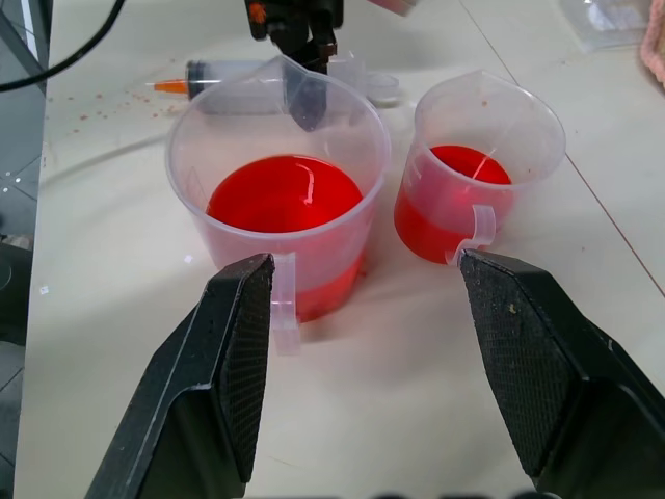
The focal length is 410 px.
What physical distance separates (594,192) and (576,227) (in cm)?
3.9

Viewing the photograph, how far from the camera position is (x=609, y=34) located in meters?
0.397

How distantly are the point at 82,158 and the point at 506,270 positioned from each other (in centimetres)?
30.6

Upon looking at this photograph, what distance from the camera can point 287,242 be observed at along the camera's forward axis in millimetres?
151

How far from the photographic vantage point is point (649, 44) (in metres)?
0.375

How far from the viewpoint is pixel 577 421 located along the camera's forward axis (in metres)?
0.061

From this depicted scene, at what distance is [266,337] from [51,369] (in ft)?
0.651

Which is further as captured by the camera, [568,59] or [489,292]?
[568,59]

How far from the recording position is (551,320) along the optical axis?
66 millimetres

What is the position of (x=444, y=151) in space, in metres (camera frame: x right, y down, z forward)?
(0.070, -0.059, 0.253)

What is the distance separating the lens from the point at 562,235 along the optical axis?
0.929ft

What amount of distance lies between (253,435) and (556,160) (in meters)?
0.212

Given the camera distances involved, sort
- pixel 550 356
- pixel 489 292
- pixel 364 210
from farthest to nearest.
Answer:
pixel 364 210 → pixel 489 292 → pixel 550 356

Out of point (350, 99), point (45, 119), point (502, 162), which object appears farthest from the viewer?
point (45, 119)

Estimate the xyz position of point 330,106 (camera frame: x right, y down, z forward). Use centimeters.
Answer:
(0.1, -7.0, 20.4)

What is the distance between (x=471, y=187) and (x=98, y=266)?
0.221 metres

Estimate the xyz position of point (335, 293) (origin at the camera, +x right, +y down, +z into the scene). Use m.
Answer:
(0.003, 0.024, 0.220)

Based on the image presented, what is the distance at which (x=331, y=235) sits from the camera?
0.158 meters

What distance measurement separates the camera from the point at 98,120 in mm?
309

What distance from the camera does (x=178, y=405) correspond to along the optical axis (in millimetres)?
58

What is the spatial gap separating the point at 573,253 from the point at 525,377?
24.4 centimetres

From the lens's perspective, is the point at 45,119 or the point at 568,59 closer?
the point at 45,119
